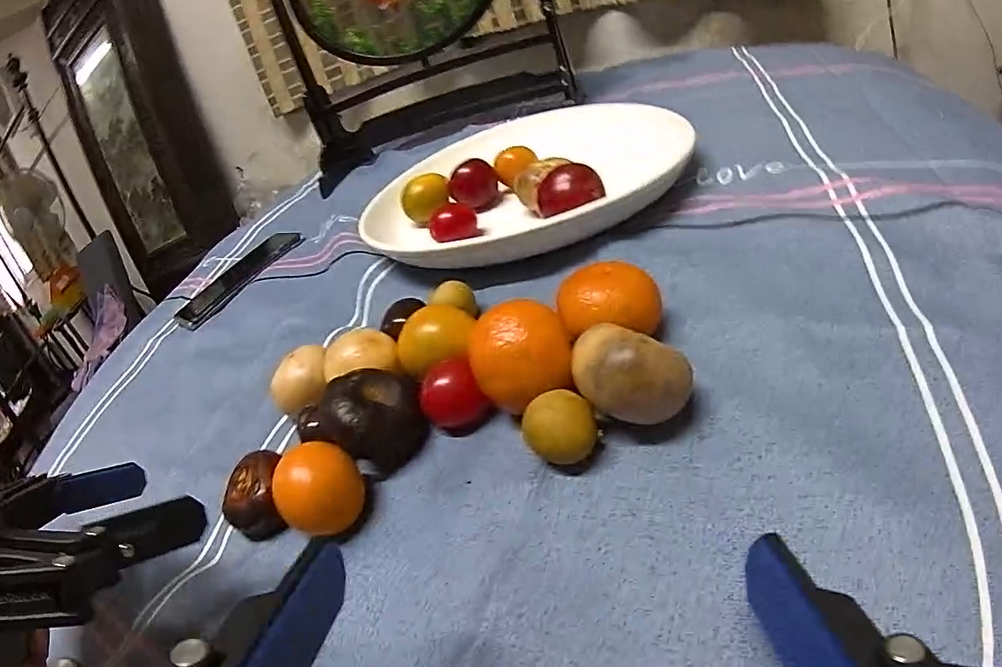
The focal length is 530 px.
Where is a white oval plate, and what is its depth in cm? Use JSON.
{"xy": [639, 149], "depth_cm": 37.1}
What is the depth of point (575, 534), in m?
0.168
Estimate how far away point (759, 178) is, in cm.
30.3
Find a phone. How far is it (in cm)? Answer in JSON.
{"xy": [221, 292], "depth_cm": 45.1}
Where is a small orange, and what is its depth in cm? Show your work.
Pixel: (520, 346)
Endpoints: (474, 376), (564, 331)
Apparent size = sqrt((564 - 474)^2 + (376 - 331)^2) = 101 px
Real size: about 3.8 cm
Depth = focal length * real size / apparent size = 530 * 3.8 / 101 = 19.9 cm
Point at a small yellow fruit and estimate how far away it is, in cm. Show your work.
Pixel: (557, 419)
Endpoints: (521, 427), (597, 427)
Apparent size = 597 - 521 = 76 px
Real size: about 2.6 cm
Depth = focal length * real size / apparent size = 530 * 2.6 / 76 = 18.1 cm
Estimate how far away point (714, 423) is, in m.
0.184
